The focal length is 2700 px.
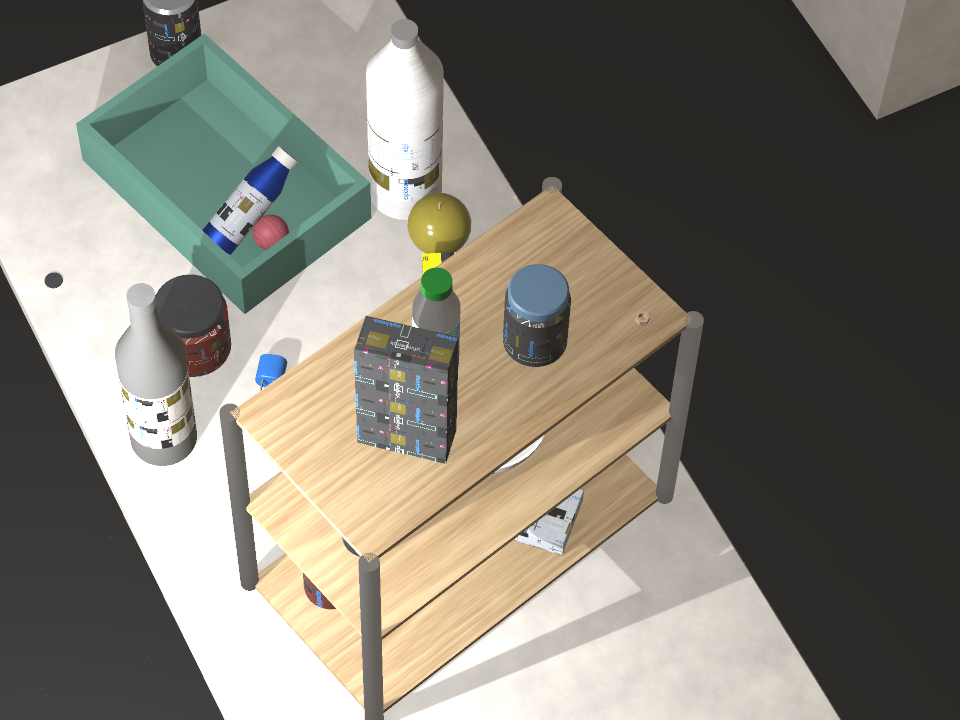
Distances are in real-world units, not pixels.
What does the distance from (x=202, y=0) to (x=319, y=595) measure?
1508 millimetres

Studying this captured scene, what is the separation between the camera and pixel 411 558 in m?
2.786

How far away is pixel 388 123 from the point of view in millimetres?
3074

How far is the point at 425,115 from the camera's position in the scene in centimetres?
306.6

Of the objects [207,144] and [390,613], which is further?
[207,144]

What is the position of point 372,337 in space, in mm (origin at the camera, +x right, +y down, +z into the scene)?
(-100, -21, 2501)

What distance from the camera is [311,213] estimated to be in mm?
3233

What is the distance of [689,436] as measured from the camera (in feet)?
12.432

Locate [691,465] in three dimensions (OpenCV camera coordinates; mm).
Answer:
(295, 147, 3765)

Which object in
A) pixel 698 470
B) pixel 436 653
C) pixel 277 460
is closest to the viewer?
pixel 277 460

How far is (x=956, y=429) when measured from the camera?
3.804 m

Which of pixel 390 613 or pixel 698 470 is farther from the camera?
pixel 698 470

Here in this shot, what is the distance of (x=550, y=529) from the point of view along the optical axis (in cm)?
298.6

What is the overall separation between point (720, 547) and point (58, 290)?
0.833 metres

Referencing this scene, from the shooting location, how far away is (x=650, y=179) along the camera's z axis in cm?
401.5

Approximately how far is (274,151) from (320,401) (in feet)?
1.904

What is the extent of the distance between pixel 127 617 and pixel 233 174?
0.701m
